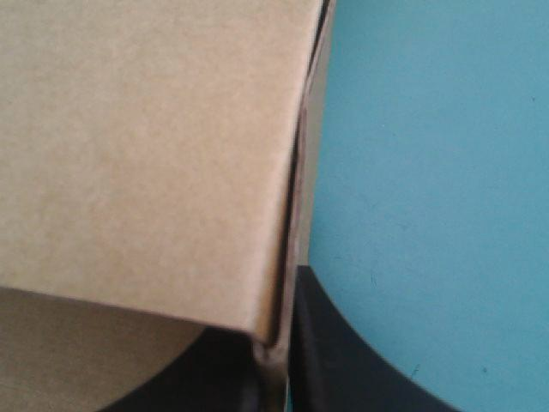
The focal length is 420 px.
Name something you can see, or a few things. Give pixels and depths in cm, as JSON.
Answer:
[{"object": "brown board", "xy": [146, 146], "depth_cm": 8.0}]

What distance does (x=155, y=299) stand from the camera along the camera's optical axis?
65 mm

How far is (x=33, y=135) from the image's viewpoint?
81 millimetres

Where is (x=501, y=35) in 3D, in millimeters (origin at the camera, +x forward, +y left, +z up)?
(279, -148, 98)

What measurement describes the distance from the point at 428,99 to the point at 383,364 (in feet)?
0.758

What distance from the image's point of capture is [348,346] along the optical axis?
0.080m

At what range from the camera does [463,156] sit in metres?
0.262

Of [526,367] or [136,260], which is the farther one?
[526,367]

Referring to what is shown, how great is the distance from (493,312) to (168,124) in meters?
0.228

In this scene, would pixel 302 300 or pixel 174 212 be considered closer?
pixel 174 212

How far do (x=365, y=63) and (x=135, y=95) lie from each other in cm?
22.5

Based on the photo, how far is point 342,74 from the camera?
0.283 metres

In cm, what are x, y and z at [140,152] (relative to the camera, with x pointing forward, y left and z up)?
(7.9, 2.5, 0.6)

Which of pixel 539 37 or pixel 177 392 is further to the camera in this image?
pixel 539 37

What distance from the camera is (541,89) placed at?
26.7cm

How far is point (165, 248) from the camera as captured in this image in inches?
2.73

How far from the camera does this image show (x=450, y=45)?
0.280 metres
